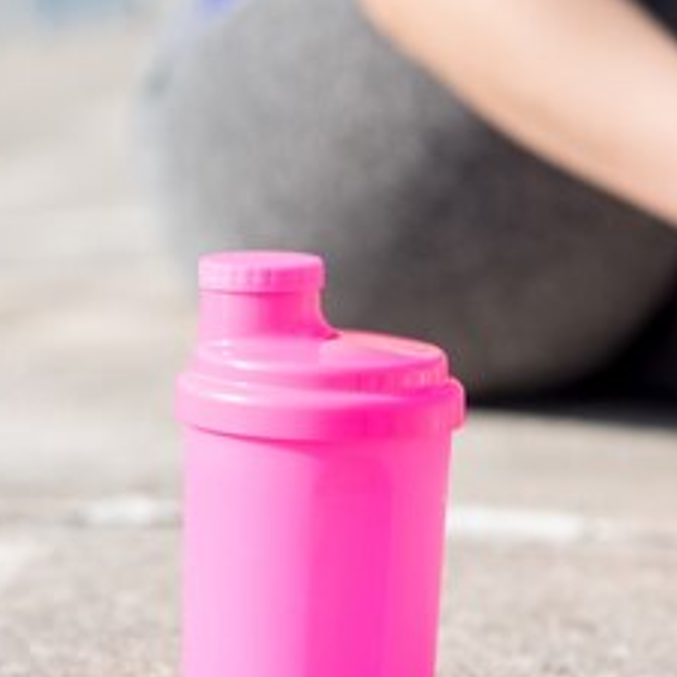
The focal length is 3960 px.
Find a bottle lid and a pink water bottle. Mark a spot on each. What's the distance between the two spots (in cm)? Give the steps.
Bottle lid: pixel (305, 362), depth ~ 132.4 cm
Pink water bottle: pixel (308, 519), depth ~ 132.3 cm
Offset in the image plane ~ 5.2 cm
Depth offset = 132.4 - 132.3 = 0.1 cm
Distance = sqrt(offset in the image plane**2 + depth offset**2) = sqrt(5.2**2 + 0.1**2) = 5.2 cm
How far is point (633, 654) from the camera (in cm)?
153.8
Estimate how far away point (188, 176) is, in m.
1.917
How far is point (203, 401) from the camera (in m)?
1.333
